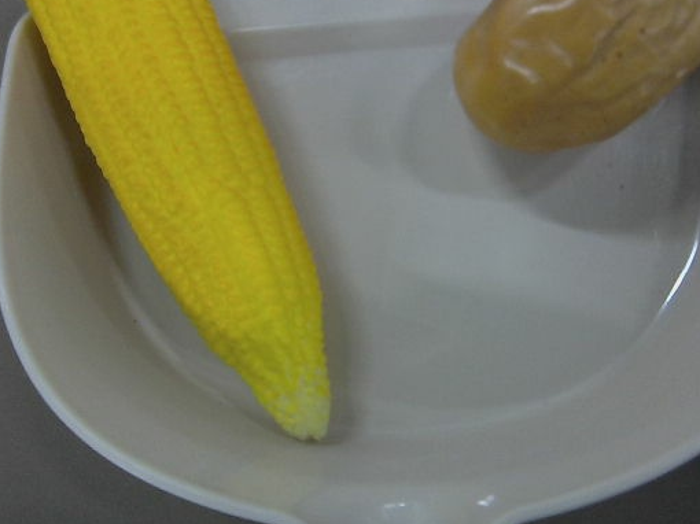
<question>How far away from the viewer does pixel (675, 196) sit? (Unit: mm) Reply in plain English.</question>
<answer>Pixel (675, 196) sits 208 millimetres from the camera.</answer>
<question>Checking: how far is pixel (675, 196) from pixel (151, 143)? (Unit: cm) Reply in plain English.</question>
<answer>Between pixel (675, 196) and pixel (151, 143), the distance is 17 centimetres.</answer>
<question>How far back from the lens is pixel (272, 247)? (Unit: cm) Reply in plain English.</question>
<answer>Pixel (272, 247) sits 18 centimetres from the camera.</answer>
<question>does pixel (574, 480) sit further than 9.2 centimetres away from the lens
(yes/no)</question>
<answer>yes</answer>
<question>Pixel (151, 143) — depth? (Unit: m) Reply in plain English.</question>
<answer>Pixel (151, 143) appears at a camera distance of 0.18 metres.</answer>
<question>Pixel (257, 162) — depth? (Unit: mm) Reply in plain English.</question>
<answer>From the lens, pixel (257, 162) is about 186 millimetres away.</answer>
